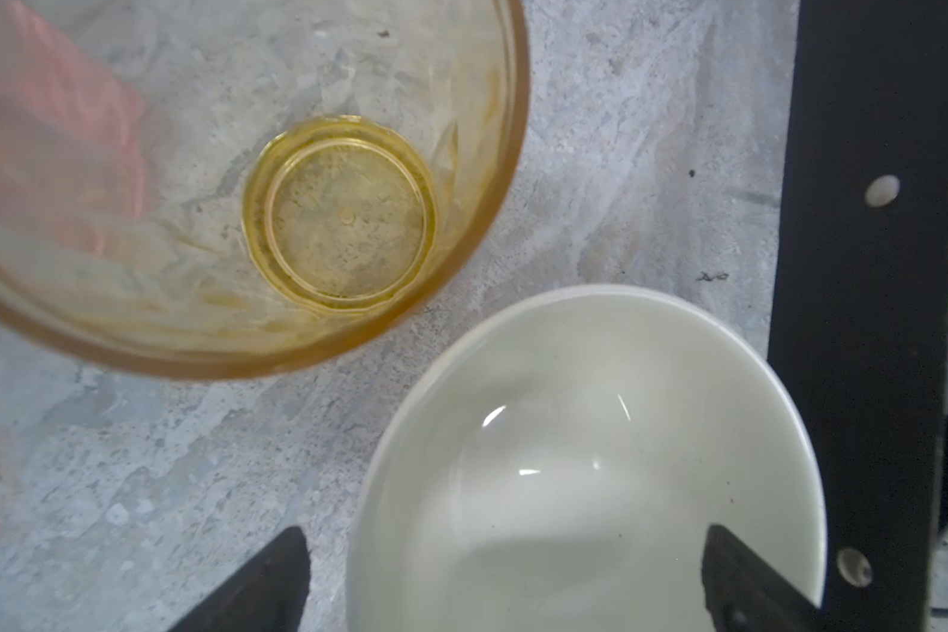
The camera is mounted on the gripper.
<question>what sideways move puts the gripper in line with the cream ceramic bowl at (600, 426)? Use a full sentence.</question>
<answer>The off-center distance of the cream ceramic bowl from the gripper centerline is 0.037 m to the right.</answer>
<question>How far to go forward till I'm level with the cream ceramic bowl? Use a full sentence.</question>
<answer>To be level with the cream ceramic bowl, the gripper must still advance 0.056 m.</answer>
